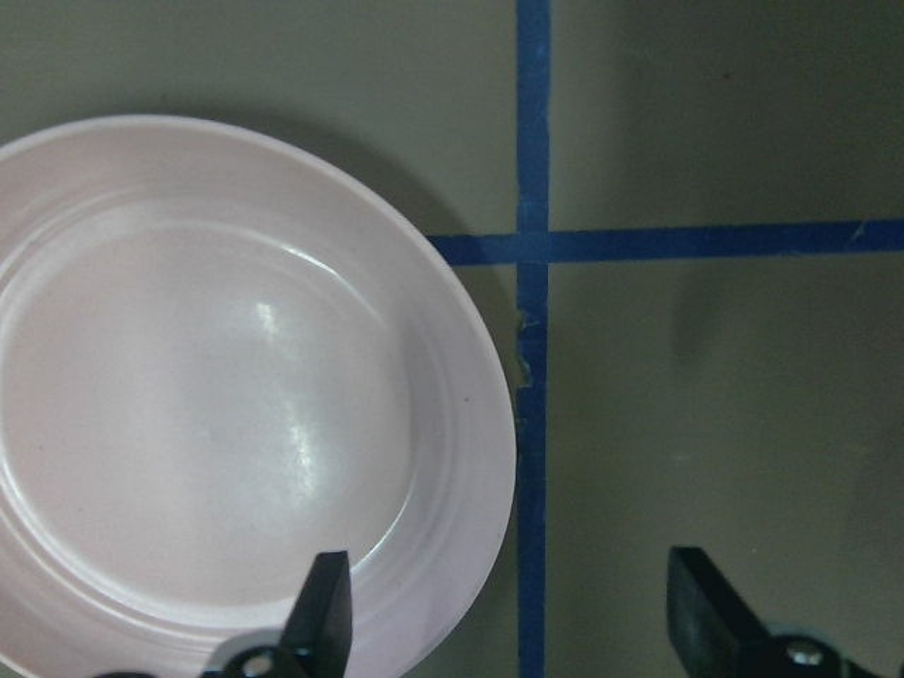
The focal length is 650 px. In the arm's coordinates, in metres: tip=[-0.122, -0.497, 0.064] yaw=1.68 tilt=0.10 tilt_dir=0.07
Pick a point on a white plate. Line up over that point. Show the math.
White plate: at (252, 382)
Where the gripper would land: (496, 487)
Gap right in the picture ≈ -0.079 m
Gap up in the picture ≈ 0.033 m
Picture right, in the arm's axes = (cos(yaw), sin(yaw)) = (cos(1.68), sin(1.68)) = (-0.109, 0.994)
Picture up, in the arm's axes = (-sin(yaw), cos(yaw)) = (-0.994, -0.109)
Move = gap right · picture right + gap up · picture up = -0.079 · (-0.109, 0.994) + 0.033 · (-0.994, -0.109) = (-0.024, -0.082) m
New position = tip + move = (-0.122, -0.497) + (-0.024, -0.082) = (-0.146, -0.579) m
Distance to move = √((-0.024)² + (-0.082)²) = 0.085 m
Lined up before moving (within 0.02 m)? 0.085 ≥ 0.02, so no
